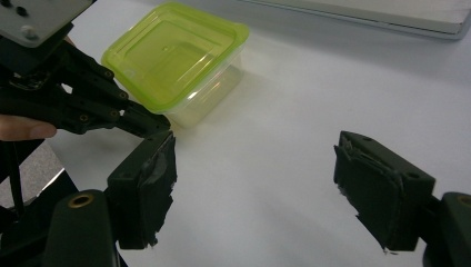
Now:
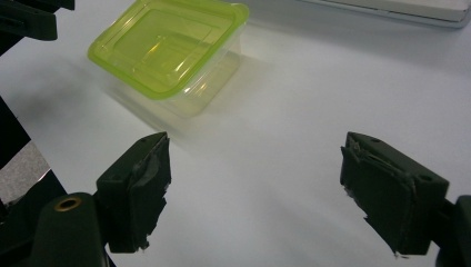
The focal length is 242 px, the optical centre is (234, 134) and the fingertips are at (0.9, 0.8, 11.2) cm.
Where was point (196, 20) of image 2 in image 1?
[202, 34]
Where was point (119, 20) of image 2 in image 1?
[132, 30]
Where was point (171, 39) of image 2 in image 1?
[180, 49]
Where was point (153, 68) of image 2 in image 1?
[160, 77]
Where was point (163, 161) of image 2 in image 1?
[170, 160]
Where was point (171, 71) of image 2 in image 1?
[176, 81]
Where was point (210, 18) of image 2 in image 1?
[215, 34]
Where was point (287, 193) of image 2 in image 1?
[285, 195]
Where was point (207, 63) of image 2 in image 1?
[210, 75]
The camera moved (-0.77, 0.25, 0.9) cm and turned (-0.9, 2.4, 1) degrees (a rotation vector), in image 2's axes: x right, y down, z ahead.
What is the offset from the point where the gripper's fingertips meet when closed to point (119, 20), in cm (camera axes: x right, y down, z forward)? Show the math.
Match in image 1: (132, 30)
Lens distortion: small
Without the rotation = (132, 30) rotated by (0.9, -2.4, -1) degrees = (117, 25)
Disparity in y = 25 - 20 = 5 px, too small to triangulate
Depth by eye ~ 26.6 cm
Right of the camera ~ -12.8 cm
Down from the camera ~ -12.6 cm
Offset = (right, down, depth) - fingertips = (-12.8, -12.6, 26.6) - (0.9, 0.8, 11.2) = (-13.7, -13.4, 15.4) cm
Between the fingers? no
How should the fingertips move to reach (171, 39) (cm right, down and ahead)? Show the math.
Match in image 1: (180, 49)
Lens distortion: small
Without the rotation = (180, 49) rotated by (0.9, -2.4, -1) degrees = (167, 45)
Disparity in y = 45 - 39 = 6 px, too small to triangulate
Depth by eye ~ 22.2 cm
Right of the camera = (x - centre x) * depth / focal length = (171 - 234) * 22.2 / 242 = -5.8 cm
Down from the camera = (y - centre y) * depth / focal length = (39 - 134) * 22.2 / 242 = -8.7 cm
Offset = (right, down, depth) - fingertips = (-5.8, -8.7, 22.2) - (0.9, 0.8, 11.2) = (-6.7, -9.5, 11.0) cm
Between the fingers? no
